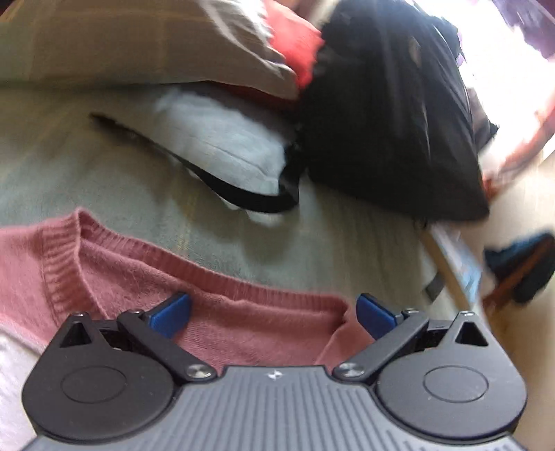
**Does the point at 305,168 appear closer to the camera than the point at 325,272 in this picture?**
no

**please estimate depth for the point at 237,229**
197 millimetres

**Which one is less deep in the scene, the point at 245,57 or the point at 480,131?**
the point at 245,57

**Compute the depth of the point at 307,287 in camera coordinates.**
202 millimetres

